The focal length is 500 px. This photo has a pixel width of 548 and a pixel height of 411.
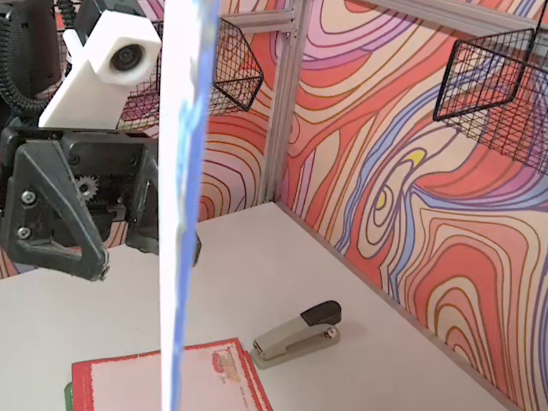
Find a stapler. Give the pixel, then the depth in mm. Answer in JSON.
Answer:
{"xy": [296, 331], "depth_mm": 773}

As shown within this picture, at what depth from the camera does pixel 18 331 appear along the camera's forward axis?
0.710 metres

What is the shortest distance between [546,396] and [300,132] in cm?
57.8

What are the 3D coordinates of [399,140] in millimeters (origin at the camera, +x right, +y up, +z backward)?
(203, 107, -895)

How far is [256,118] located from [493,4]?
482mm

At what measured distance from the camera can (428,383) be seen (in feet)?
2.611

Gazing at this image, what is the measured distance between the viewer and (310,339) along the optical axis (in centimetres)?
81.5

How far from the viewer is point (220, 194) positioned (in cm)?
109.8

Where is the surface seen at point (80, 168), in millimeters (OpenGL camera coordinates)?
(-121, 22, -288)

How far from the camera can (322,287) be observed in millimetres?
927

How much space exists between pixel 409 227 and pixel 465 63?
0.290 meters

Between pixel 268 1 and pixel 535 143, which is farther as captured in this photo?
pixel 268 1

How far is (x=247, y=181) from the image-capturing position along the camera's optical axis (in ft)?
3.703

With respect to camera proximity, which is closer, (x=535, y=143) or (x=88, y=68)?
(x=88, y=68)

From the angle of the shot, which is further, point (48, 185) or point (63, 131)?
point (63, 131)

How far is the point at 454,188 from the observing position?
83.9 centimetres

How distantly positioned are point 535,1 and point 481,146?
198 millimetres

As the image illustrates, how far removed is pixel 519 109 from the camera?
70.6 centimetres
